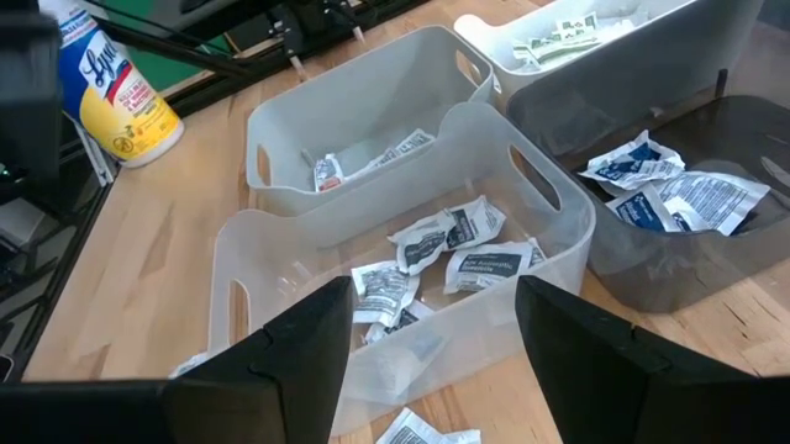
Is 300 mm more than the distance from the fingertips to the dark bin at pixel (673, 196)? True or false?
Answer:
True
